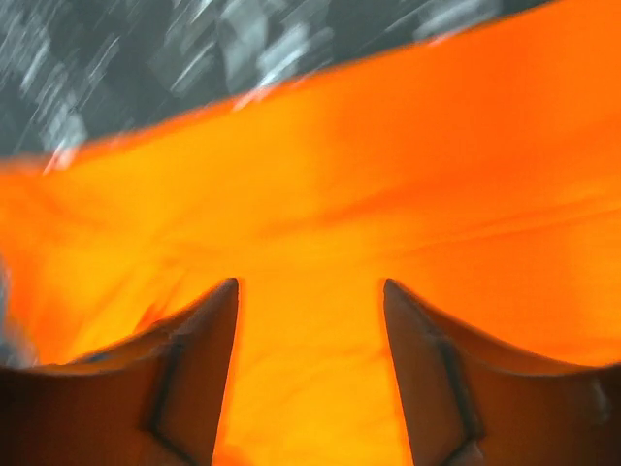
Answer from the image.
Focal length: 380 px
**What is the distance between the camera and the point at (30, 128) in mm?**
roughly 352 mm

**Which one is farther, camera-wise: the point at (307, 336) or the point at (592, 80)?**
the point at (307, 336)

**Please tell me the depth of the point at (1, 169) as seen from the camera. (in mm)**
roughly 371 mm

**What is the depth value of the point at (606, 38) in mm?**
roughly 179 mm

